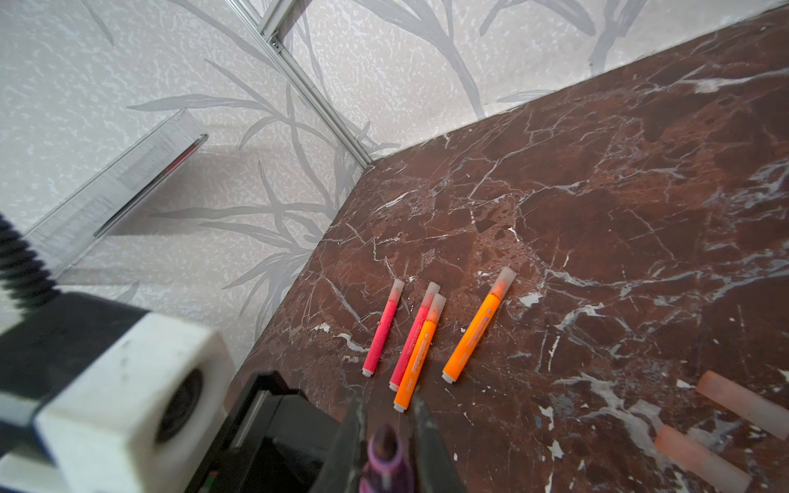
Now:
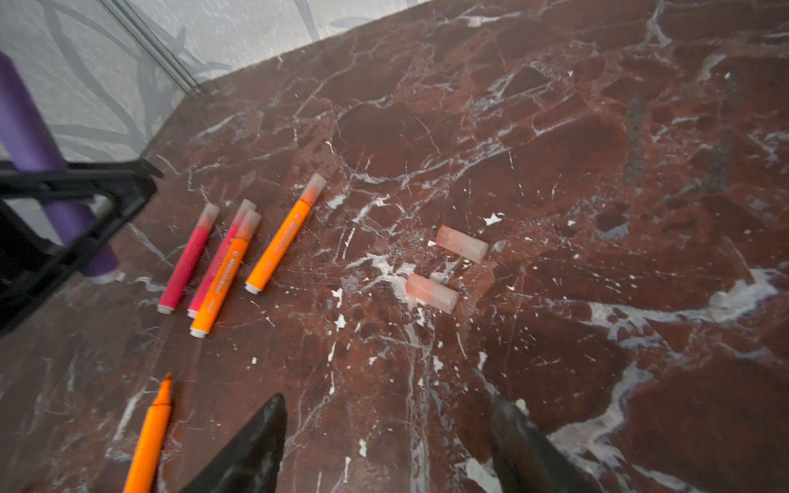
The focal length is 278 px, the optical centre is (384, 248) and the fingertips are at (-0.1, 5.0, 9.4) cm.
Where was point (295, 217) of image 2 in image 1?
[487, 312]
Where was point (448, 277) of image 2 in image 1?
[723, 443]
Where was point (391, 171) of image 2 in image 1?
[601, 274]
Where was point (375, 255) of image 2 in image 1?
[593, 378]
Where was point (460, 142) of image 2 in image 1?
[710, 249]
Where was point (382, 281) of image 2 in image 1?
[609, 415]
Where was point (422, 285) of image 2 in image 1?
[684, 446]
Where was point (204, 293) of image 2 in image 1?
[402, 369]
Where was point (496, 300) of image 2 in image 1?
out of view
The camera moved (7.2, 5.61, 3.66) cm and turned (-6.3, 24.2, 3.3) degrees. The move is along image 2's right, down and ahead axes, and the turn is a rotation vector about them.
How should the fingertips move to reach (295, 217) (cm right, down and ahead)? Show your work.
In image 1: (487, 312)
Lens distortion: small
With the camera's turn undone = (487, 312) rotated by (6.3, -24.2, -3.3) degrees = (367, 275)
Disparity in x = 367 - 295 = 72 px
Pixels from centre = 367 - 384 = -17 px
Depth = (focal length × move right - pixels from centre × move ahead) / disparity = (278 × 7.2 - (-17) × 3.66) / 72 = (2001.6 - (-62.22)) / 72 = 2063.82 / 72 = 28.7 cm
Right of the camera ≈ -9.2 cm
Down from the camera ≈ -3.0 cm
From the fingertips = (right, down, depth) - fingertips = (-9.2, -3.0, 28.7) - (-0.1, 5.0, 9.4) = (-9.1, -8.0, 19.3) cm
Between the fingers? no
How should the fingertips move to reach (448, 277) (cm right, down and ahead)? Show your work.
In image 1: (723, 443)
Lens distortion: small
With the camera's turn undone = (723, 443) rotated by (6.3, -24.2, -3.3) degrees = (519, 343)
Disparity in x = 519 - 448 = 71 px
Pixels from centre = 519 - 384 = 135 px
Depth = (focal length × move right - pixels from centre × move ahead) / disparity = (278 × 7.2 - 135 × 3.66) / 71 = (2001.6 - 494.1) / 71 = 1507.5 / 71 = 21.2 cm
Right of the camera = (x - centre x) × depth / focal length = (448 - 384) × 21.2 / 278 = 4.9 cm
Down from the camera = (y - centre y) × depth / focal length = (277 - 248) × 21.2 / 278 = 2.2 cm
From the fingertips = (right, down, depth) - fingertips = (4.9, 2.2, 21.2) - (-0.1, 5.0, 9.4) = (5.0, -2.8, 11.8) cm
Between the fingers? no
